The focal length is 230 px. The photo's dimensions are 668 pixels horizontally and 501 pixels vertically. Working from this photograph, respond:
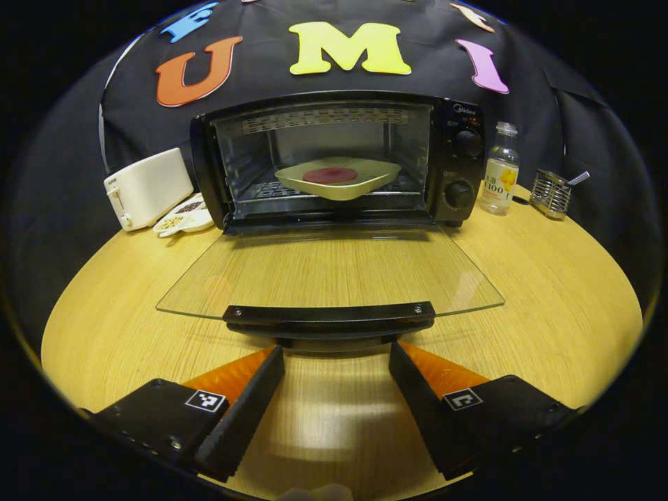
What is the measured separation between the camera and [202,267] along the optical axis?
234 mm

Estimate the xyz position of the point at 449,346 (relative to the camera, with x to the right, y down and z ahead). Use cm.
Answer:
(8.3, 7.8, 13.1)

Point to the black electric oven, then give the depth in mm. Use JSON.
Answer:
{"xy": [459, 163], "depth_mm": 194}

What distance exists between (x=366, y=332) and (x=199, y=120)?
28.0 centimetres

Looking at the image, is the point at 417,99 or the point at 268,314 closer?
the point at 268,314

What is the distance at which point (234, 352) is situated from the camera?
141 mm

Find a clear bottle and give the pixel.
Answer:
(499, 177)

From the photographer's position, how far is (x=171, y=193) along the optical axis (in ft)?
1.29

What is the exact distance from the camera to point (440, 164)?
199mm

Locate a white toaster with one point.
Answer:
(145, 186)

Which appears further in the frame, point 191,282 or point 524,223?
point 524,223

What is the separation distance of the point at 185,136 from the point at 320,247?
1.852ft

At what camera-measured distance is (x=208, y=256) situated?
0.25 m

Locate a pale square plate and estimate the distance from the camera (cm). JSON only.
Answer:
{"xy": [376, 177], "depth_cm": 25.1}

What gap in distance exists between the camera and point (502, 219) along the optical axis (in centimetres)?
27.7

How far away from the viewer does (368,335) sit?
124mm

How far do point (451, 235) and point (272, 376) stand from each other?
0.834 ft

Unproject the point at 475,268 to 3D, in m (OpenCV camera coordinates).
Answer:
(0.146, 0.021, 0.195)

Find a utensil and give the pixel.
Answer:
(551, 195)

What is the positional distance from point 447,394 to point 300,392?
9.2 cm

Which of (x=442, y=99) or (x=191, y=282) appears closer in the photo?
(x=442, y=99)

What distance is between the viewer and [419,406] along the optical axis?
75 millimetres
